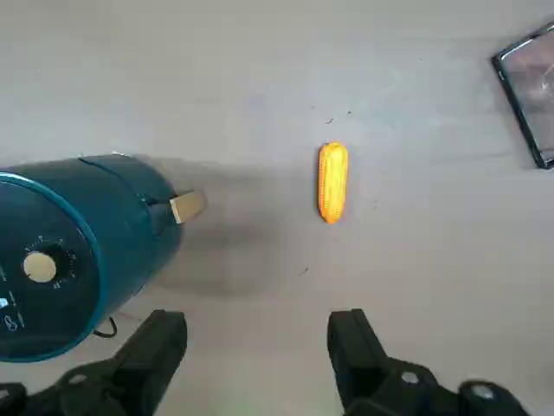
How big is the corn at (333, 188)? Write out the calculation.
Physical size ≈ 13.2 cm
Opposite edges: (333, 142), (333, 222)
Size in pixels = 222 − 142 = 80 px
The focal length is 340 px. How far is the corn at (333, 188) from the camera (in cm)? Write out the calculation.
Depth = focal length × physical size / size in pixels = 340 × 13.2 / 80 = 56.1 cm
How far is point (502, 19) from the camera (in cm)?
52.9
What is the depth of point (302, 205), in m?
0.590
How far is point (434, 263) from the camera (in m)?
0.609
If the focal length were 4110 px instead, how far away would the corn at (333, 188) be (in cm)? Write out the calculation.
Depth = focal length × physical size / size in pixels = 4110 × 13.2 / 80 = 678.1 cm
